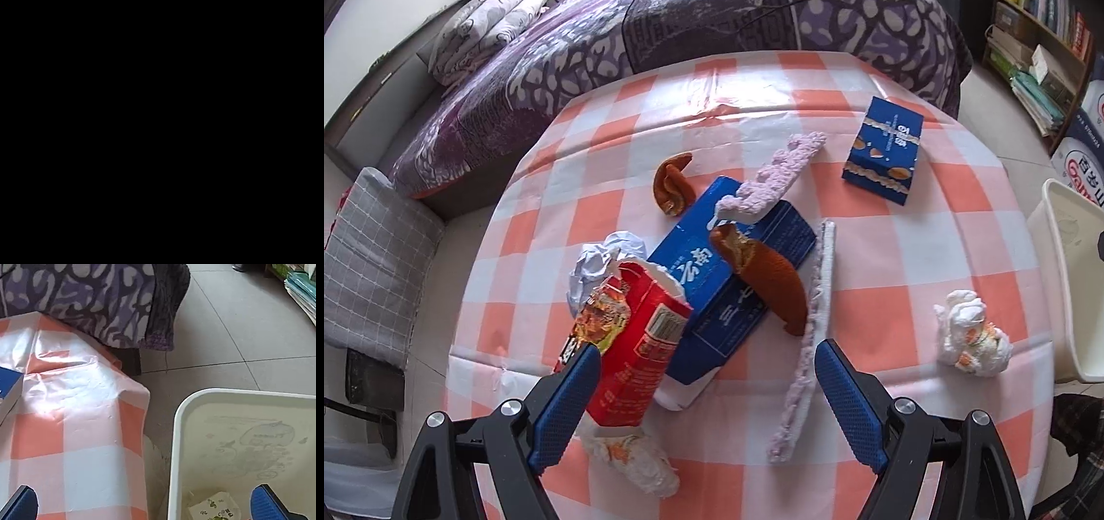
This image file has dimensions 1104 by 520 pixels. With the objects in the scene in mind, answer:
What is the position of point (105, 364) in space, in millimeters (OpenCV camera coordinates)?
(-64, -34, 320)

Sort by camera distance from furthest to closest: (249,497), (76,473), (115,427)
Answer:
1. (249,497)
2. (115,427)
3. (76,473)

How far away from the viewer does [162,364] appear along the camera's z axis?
0.672m

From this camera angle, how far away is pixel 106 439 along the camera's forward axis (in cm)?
23.4

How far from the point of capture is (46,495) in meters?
0.198

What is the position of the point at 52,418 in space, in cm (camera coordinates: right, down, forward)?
(-10.6, 2.5, 25.2)

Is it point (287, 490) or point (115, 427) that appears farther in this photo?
point (287, 490)

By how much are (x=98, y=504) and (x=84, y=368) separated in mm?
169

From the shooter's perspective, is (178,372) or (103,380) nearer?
(103,380)

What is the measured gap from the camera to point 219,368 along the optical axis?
2.172ft

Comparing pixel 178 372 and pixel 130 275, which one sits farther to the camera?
pixel 178 372

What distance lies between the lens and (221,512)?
0.394 metres

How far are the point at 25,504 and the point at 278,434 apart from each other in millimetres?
293

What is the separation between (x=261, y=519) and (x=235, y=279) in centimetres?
109.5

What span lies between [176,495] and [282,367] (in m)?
0.590

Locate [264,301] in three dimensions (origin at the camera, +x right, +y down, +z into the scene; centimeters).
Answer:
(39.7, -34.5, 89.6)

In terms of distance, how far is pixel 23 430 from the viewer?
0.241 m

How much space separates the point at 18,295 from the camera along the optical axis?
403 mm

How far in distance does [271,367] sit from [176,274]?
363 millimetres

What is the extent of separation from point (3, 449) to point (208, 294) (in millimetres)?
881

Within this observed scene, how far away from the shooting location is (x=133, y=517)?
0.196m

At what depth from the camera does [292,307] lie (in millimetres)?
881

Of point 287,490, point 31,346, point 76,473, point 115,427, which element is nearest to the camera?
point 76,473
